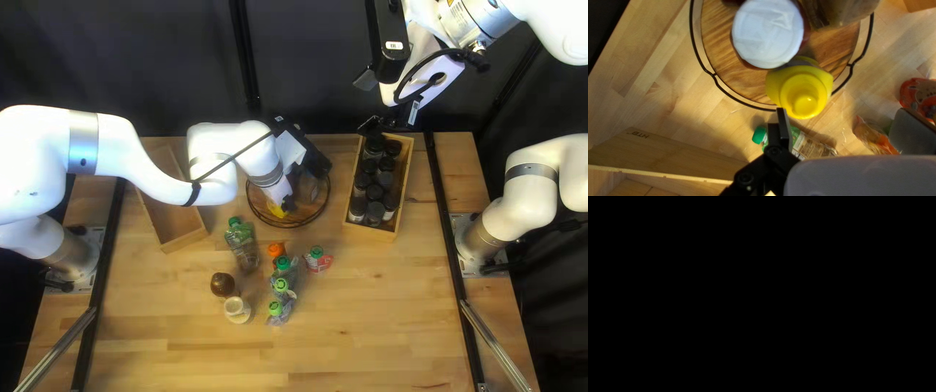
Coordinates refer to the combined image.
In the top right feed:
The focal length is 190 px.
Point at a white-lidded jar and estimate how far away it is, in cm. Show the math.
Location: (768, 33)
Edges: (731, 34), (803, 34)
Size in the image = 803 - 731 = 72 px
True size ≈ 5.4 cm
Distance from the camera = focal length · true size / size in the image = 190 · 5.4 / 72 = 14.2 cm
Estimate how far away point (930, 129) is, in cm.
11.7
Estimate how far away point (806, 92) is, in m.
0.153
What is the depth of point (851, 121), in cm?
33.3
